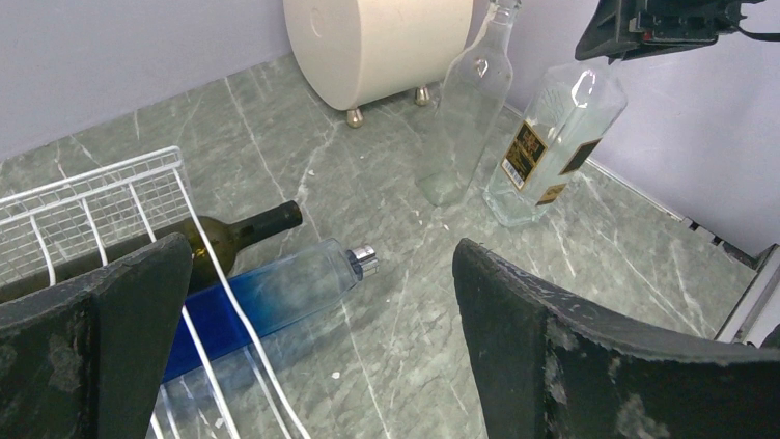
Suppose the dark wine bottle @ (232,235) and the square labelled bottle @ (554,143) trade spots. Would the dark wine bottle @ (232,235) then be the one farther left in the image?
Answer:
No.
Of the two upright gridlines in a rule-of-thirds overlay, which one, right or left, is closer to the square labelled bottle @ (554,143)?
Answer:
Right.
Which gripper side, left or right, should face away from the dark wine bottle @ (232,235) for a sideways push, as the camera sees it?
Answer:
Right.
